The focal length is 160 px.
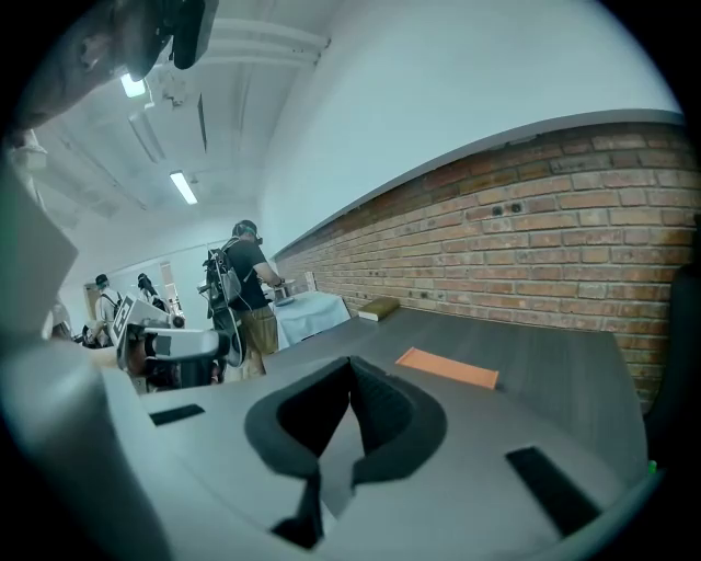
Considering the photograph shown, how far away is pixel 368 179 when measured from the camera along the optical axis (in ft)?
2.48

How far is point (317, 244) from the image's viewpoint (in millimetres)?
1759

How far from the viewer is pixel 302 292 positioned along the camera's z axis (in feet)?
8.45

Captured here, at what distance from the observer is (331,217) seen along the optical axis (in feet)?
3.85

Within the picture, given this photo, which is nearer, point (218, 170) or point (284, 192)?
point (284, 192)

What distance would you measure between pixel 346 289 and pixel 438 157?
1190 mm

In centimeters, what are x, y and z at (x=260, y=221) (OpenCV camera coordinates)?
(-223.7, -140.3, 368.0)

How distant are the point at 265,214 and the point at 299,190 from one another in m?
2.06

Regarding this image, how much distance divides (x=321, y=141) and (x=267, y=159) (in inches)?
77.52

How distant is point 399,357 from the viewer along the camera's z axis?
54.0 cm

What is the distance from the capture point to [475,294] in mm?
608

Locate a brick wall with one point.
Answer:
(570, 241)

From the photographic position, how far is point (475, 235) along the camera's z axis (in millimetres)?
557

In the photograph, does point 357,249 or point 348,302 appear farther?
point 348,302

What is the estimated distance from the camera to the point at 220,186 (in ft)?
8.67

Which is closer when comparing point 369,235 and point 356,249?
point 369,235

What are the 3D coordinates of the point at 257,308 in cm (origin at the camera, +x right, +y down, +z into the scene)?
(-77.3, 25.0, 126.5)

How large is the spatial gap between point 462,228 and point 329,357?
0.77 m
